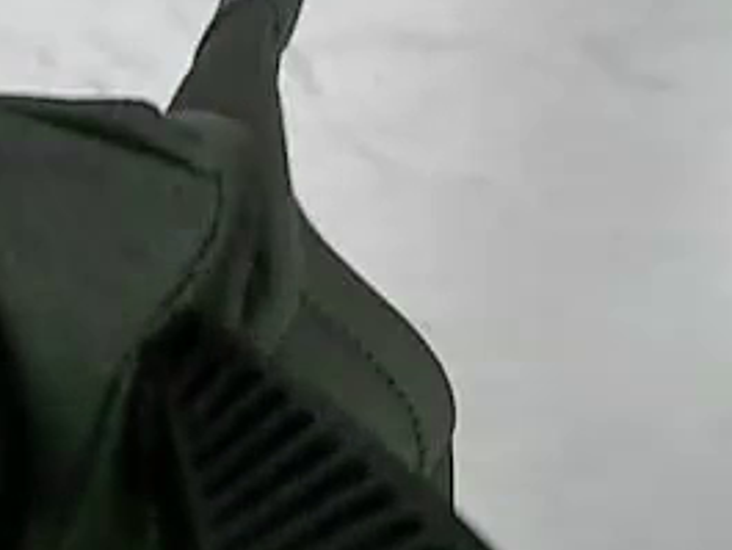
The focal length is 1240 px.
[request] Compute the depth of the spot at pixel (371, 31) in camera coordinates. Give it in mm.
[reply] Close to 299 mm.
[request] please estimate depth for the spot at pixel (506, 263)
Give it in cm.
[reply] It's 30.2 cm away.
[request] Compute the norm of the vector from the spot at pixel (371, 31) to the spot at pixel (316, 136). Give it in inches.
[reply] Around 1.1 in.
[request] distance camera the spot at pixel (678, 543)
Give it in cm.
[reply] About 30.6 cm from the camera.
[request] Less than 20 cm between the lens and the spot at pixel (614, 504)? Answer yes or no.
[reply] no
